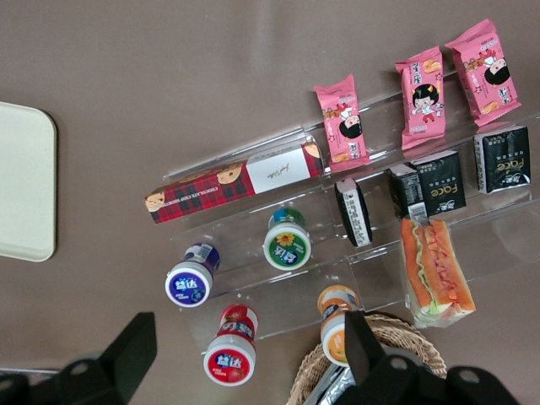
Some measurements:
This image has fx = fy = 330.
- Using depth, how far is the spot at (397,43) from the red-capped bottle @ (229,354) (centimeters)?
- approximately 46.8 centimetres
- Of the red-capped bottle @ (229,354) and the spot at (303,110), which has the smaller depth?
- the red-capped bottle @ (229,354)
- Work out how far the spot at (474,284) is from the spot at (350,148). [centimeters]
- approximately 34.3 centimetres
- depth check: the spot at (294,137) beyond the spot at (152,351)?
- yes
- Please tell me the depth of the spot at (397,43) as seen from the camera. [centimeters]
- approximately 46.6 centimetres
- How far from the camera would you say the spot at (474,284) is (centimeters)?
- approximately 55.7 centimetres
